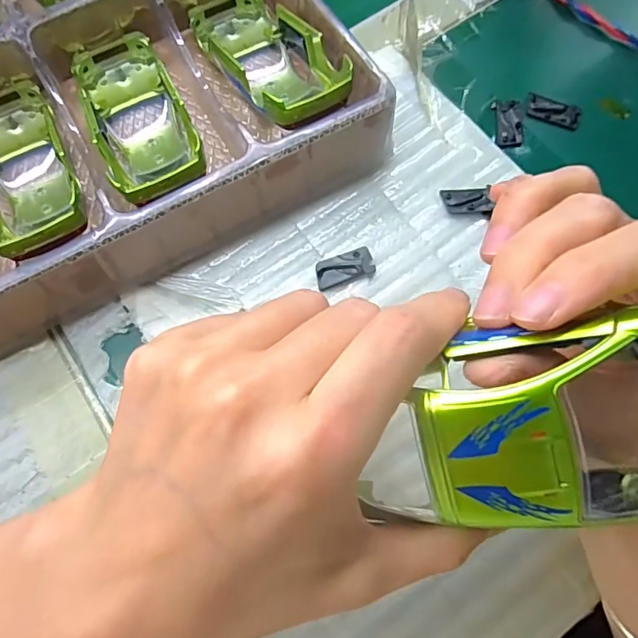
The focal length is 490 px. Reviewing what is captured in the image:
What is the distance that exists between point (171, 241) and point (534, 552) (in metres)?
0.236

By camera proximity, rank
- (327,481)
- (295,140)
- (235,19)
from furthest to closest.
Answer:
(235,19)
(295,140)
(327,481)

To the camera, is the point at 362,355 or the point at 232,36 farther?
the point at 232,36

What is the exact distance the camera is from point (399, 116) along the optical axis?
12.28 inches

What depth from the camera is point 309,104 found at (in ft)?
0.827

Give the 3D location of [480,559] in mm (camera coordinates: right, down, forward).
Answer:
(74, 111, 243)

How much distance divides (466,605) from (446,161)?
0.237 metres

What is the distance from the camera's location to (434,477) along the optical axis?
0.124 m

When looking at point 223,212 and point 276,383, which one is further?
point 223,212

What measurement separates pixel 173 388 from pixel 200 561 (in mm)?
39

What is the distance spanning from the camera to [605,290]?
117mm

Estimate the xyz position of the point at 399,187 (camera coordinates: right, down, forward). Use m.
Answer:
(0.047, -0.081, 0.296)

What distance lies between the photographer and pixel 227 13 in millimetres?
316

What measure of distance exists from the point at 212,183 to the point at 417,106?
0.155 metres

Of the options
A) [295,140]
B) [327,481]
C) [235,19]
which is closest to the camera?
[327,481]

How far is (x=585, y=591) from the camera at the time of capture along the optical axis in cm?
24.5

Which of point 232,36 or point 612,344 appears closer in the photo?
point 612,344

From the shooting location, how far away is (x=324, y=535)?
11.3cm

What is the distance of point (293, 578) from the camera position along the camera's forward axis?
118 mm

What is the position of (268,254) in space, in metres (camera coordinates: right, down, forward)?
(-0.031, -0.039, 0.280)

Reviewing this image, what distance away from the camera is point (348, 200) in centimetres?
29.2

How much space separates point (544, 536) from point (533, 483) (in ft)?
0.510

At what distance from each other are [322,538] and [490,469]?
42mm
